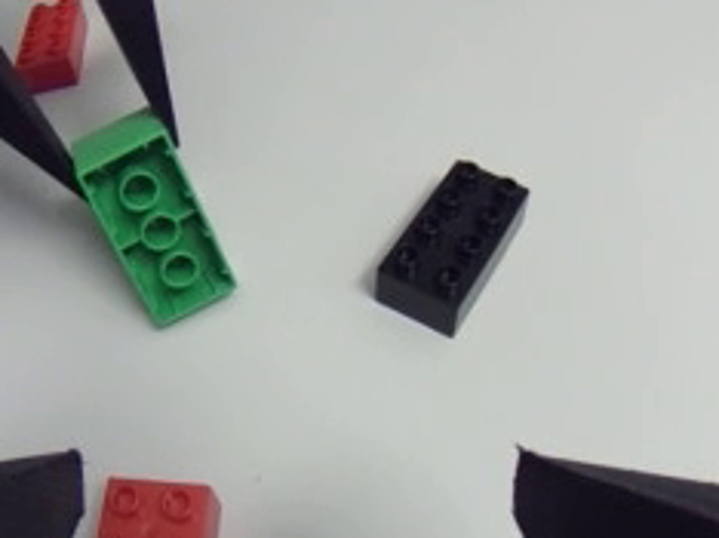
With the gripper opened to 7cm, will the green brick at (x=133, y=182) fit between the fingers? yes
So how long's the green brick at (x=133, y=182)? 6.9cm
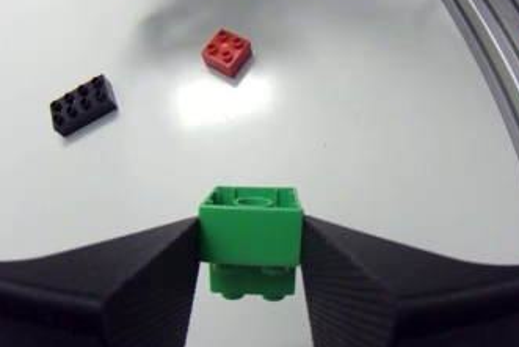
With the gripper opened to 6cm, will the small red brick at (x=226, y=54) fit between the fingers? yes
